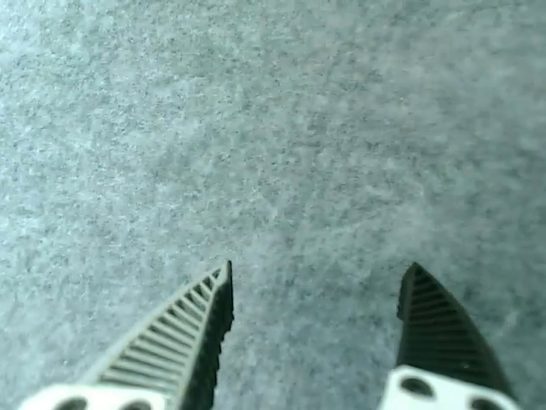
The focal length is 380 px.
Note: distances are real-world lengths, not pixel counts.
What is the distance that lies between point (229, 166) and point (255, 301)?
0.06 meters

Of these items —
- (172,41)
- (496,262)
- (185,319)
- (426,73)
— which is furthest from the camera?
(172,41)

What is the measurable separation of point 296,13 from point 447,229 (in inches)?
4.53

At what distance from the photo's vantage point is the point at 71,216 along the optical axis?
0.569ft

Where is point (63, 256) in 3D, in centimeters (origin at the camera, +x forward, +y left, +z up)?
(16.9, 9.1, -2.2)

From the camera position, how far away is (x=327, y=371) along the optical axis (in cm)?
13.6

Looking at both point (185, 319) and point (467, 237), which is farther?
point (467, 237)

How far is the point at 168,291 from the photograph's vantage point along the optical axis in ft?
0.51

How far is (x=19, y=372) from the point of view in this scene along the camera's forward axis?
159 millimetres

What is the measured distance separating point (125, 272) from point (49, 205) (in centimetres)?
5.2

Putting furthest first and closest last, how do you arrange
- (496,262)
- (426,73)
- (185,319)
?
(426,73) > (496,262) > (185,319)

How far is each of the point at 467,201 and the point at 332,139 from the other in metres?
0.06

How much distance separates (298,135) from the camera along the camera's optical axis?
161 millimetres

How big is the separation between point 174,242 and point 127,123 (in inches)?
2.48

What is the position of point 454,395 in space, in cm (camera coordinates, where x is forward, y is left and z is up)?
(6.9, -3.3, -3.4)

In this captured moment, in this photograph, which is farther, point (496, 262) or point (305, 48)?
point (305, 48)

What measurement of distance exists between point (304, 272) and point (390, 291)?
31mm

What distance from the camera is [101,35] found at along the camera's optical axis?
197 millimetres

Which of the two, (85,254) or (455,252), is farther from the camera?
(85,254)

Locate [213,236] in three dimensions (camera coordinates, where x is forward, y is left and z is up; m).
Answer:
(0.157, 0.024, -0.012)

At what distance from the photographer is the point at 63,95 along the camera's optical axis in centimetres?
19.2

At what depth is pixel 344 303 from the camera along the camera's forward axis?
14.1cm

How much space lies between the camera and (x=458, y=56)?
156 mm
